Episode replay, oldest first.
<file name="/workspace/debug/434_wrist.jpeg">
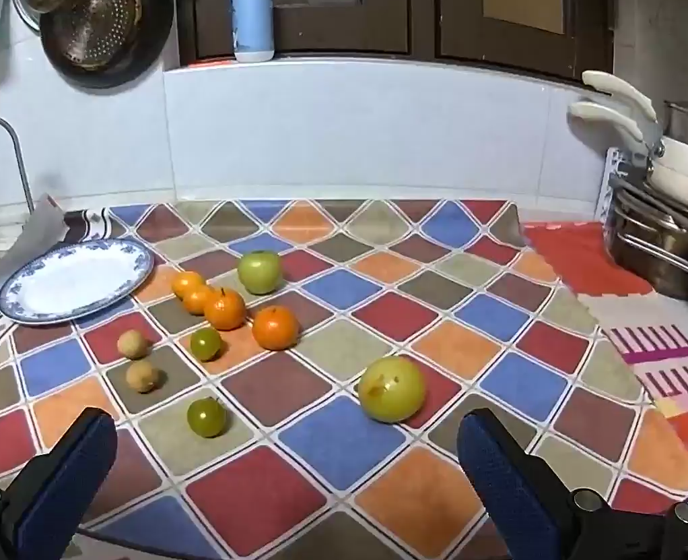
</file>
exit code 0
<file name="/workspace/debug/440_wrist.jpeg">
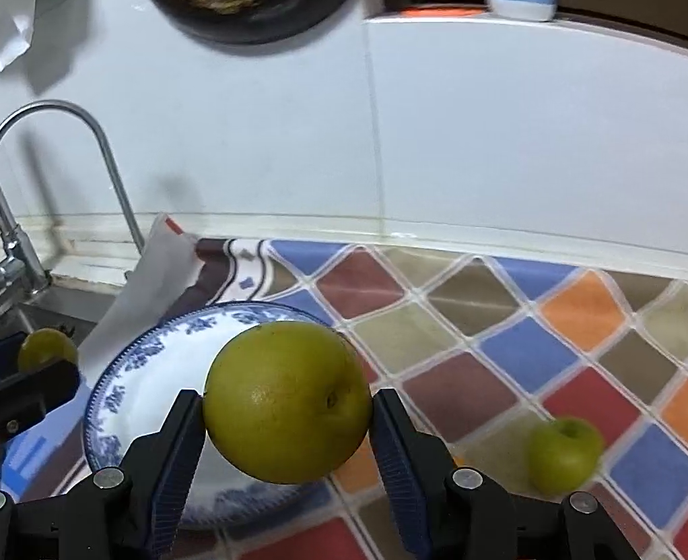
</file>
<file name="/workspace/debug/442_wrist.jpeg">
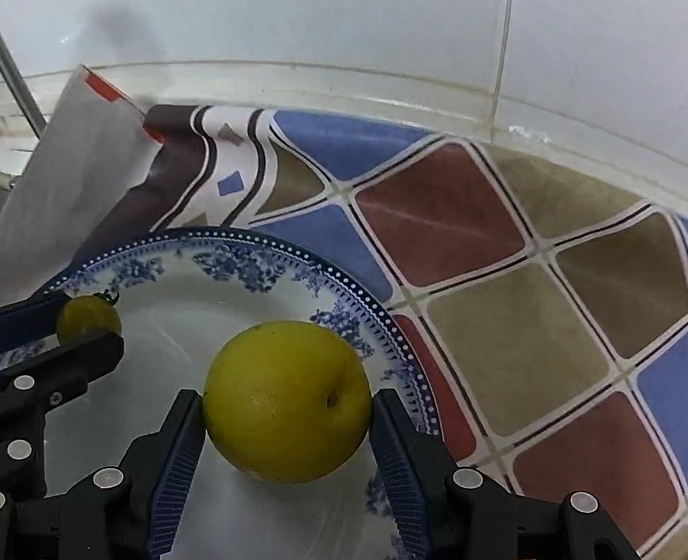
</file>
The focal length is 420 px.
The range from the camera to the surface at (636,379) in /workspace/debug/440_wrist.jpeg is 277 millimeters.
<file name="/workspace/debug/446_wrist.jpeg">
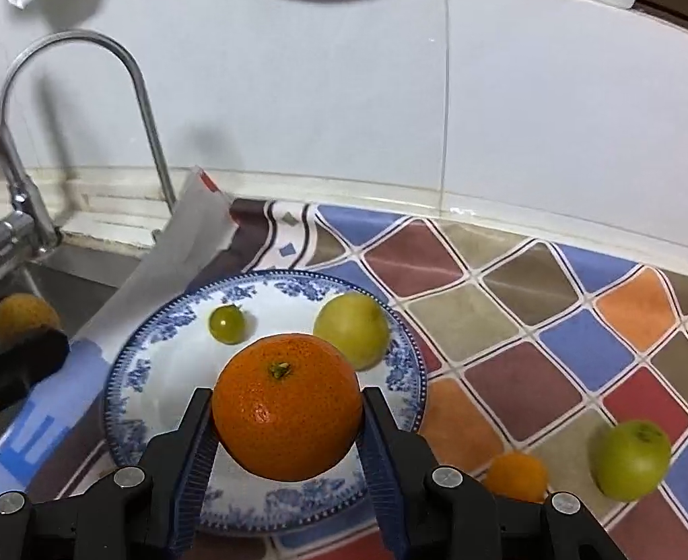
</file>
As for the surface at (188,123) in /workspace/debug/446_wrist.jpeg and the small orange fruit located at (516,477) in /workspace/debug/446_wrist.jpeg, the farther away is the surface at (188,123) in /workspace/debug/446_wrist.jpeg.
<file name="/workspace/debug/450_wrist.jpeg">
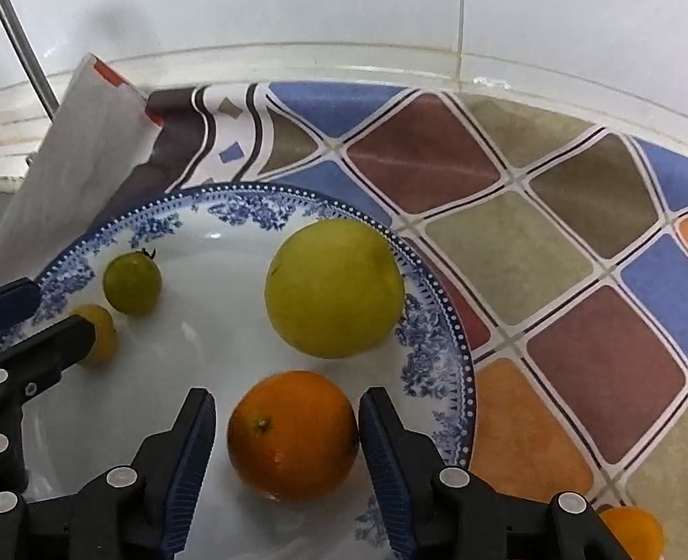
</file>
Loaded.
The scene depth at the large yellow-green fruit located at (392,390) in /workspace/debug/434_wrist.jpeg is 279 millimeters.
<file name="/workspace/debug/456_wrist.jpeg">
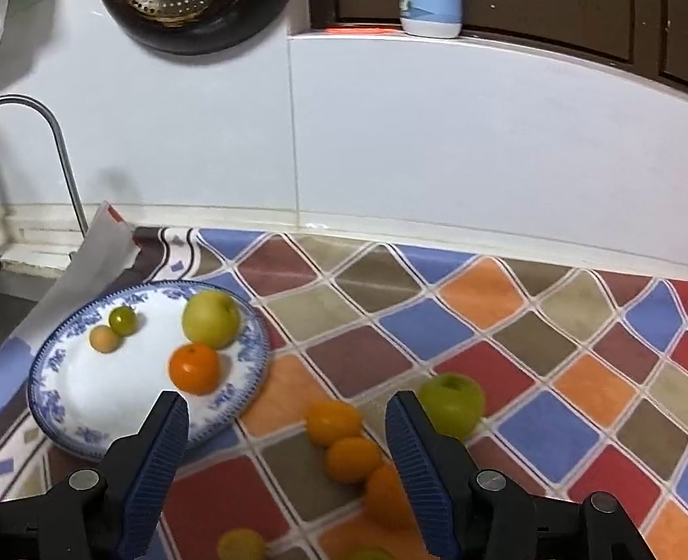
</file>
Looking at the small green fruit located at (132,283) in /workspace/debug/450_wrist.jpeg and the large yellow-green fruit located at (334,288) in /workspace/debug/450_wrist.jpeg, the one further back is the small green fruit.
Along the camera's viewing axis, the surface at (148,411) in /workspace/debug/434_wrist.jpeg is 290 millimeters out.
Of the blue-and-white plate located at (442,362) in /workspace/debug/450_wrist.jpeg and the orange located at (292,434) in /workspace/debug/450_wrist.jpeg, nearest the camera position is the orange.
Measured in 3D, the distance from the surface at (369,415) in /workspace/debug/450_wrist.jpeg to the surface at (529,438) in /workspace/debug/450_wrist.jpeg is 80 millimeters.
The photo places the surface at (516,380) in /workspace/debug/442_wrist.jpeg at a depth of 159 millimeters.
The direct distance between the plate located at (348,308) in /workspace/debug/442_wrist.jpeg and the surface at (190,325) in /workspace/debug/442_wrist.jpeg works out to 69 millimeters.
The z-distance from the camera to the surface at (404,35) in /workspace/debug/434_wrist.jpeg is 567 millimeters.
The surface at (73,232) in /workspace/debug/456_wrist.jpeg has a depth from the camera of 497 millimeters.
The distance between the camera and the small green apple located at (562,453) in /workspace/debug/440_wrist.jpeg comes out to 200 millimeters.
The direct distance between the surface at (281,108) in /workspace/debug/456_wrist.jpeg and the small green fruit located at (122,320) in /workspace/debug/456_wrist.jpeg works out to 256 millimeters.
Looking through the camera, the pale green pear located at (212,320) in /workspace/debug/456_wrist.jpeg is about 325 millimeters away.
